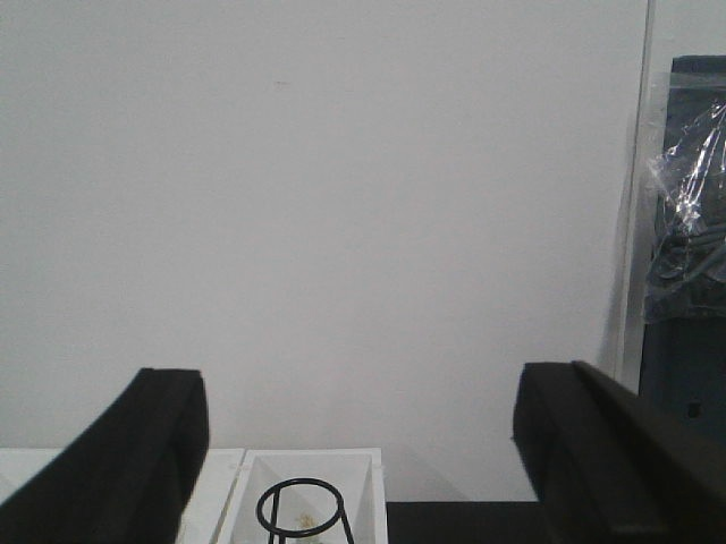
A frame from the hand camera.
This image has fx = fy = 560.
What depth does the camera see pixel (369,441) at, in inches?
roughly 28.5 inches
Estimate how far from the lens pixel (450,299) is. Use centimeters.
roughly 68.7 centimeters
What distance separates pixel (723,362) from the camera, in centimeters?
roughly 66.7 centimeters
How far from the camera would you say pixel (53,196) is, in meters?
roughly 0.659 meters
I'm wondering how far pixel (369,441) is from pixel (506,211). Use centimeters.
roughly 34.1 centimeters
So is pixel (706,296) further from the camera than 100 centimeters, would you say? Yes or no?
no
